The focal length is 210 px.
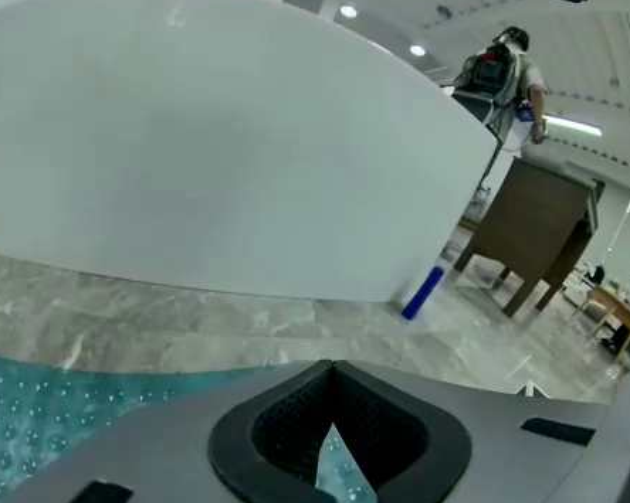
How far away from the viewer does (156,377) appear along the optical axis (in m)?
0.262

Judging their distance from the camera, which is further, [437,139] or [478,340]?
[478,340]

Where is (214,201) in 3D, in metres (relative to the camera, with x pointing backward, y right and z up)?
(-0.370, -0.182, 0.091)

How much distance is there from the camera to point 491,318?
769 millimetres

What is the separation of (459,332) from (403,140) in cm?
62.5

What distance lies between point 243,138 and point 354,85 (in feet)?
0.691

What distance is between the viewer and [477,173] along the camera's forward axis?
1.572 feet

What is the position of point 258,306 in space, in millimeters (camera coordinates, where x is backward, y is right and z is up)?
(-469, -127, -124)

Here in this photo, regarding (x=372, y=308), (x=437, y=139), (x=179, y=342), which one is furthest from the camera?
(x=372, y=308)

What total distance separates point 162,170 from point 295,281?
1.172 ft

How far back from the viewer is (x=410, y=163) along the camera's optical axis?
421 millimetres

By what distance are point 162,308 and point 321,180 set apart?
1.316ft

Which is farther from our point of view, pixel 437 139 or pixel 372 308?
pixel 372 308

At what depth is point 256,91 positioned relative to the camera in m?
0.293

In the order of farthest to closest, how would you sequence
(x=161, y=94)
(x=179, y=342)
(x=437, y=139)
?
(x=437, y=139) > (x=179, y=342) > (x=161, y=94)

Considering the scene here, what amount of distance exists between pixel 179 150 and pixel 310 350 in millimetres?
437

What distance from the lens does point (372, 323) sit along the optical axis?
21.03 inches

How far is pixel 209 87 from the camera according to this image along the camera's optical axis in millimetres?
272

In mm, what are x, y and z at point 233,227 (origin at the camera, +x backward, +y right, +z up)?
(-404, -158, 47)

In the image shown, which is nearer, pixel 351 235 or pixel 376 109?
pixel 376 109

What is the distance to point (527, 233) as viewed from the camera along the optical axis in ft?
2.627

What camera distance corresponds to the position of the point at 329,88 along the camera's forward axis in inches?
12.34

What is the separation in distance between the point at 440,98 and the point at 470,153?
172 millimetres
